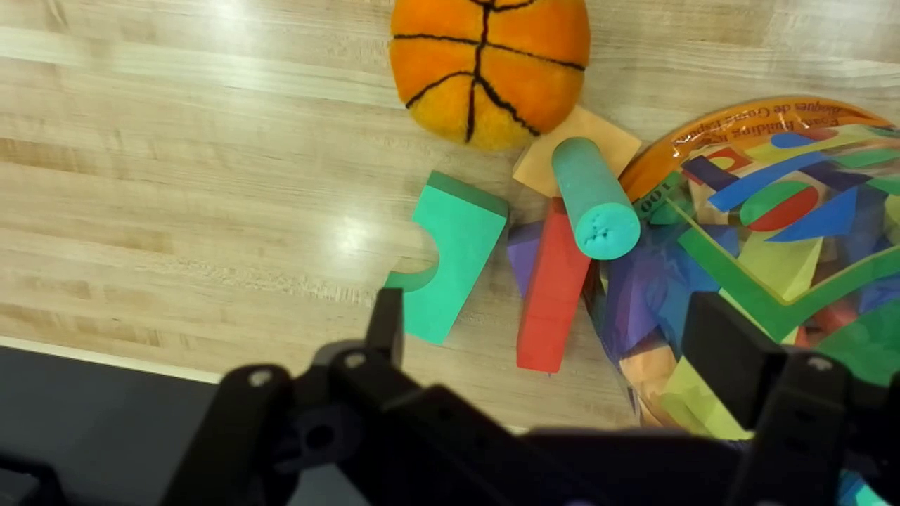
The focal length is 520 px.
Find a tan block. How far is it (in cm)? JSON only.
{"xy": [545, 165], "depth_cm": 42.3}
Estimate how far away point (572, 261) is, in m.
0.398
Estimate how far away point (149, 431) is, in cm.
215.2
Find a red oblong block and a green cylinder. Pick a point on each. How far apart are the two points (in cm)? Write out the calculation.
Red oblong block: pixel (551, 309), depth: about 42.0 cm
Green cylinder: pixel (594, 197), depth: about 31.0 cm
Gap in the image plane: about 8.0 cm
Depth gap = 42.0 - 31.0 = 11.0 cm
Straight-line distance = sqrt(gap in the image plane^2 + depth gap^2) = sqrt(8.0^2 + 11.0^2) = 13.6 cm
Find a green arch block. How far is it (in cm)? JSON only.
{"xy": [453, 260], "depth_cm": 45.8}
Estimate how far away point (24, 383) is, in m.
2.117
